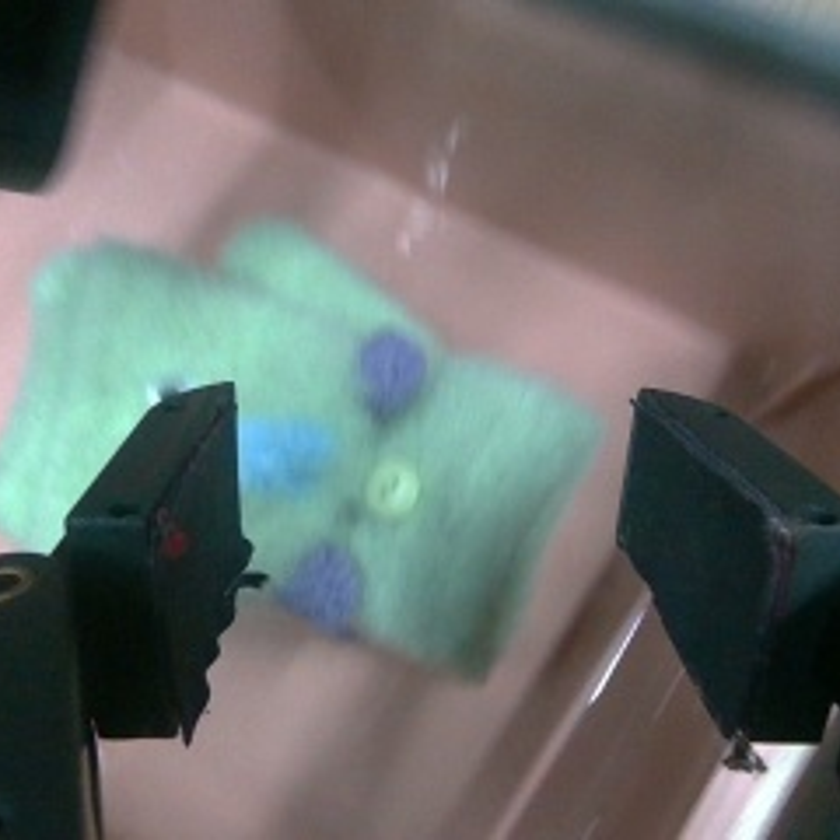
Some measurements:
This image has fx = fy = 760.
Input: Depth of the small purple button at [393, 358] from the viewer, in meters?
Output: 0.15 m
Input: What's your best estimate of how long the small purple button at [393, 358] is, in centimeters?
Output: 2 cm
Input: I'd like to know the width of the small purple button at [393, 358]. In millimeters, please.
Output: 12 mm
